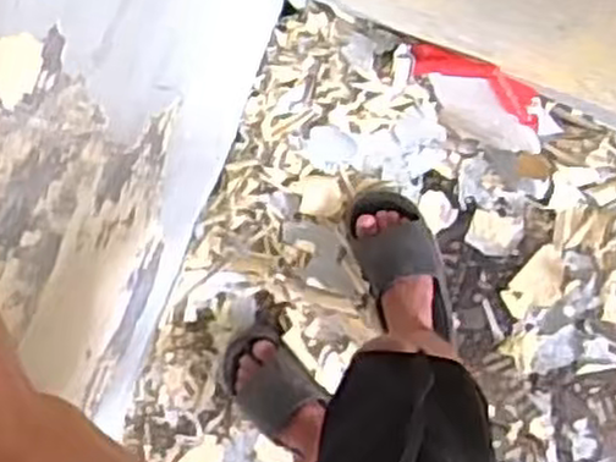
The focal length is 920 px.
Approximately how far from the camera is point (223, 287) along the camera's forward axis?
4.482 feet

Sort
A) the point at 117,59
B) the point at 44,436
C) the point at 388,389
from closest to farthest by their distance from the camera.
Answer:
the point at 44,436 → the point at 117,59 → the point at 388,389

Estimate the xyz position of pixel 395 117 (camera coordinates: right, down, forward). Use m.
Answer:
(0.124, -0.160, 1.297)

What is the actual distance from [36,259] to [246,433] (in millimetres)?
757

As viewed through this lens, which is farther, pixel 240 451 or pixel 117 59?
pixel 240 451

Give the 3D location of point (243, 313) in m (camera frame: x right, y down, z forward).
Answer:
(-0.092, 0.118, 1.373)

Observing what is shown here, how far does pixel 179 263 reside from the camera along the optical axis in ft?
4.399

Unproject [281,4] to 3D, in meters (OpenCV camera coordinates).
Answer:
(-0.036, -0.306, 1.234)

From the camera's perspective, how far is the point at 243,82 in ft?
4.190

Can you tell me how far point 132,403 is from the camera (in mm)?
1392

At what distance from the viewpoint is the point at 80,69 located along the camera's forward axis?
610 millimetres

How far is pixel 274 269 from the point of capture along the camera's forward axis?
1340 mm

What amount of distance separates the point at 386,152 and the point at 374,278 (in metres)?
0.181

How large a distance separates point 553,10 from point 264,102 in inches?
24.85

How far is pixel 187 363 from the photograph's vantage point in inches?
54.79

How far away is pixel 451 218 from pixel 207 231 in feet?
1.166

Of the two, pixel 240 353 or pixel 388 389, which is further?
pixel 240 353

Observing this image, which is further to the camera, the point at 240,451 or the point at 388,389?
the point at 240,451

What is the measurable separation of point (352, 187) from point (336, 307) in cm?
17.1

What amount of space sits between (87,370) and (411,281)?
1.458ft

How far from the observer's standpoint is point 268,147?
131.8cm

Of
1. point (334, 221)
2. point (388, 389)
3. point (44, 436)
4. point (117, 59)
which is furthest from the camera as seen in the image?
point (334, 221)

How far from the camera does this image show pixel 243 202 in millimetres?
1333
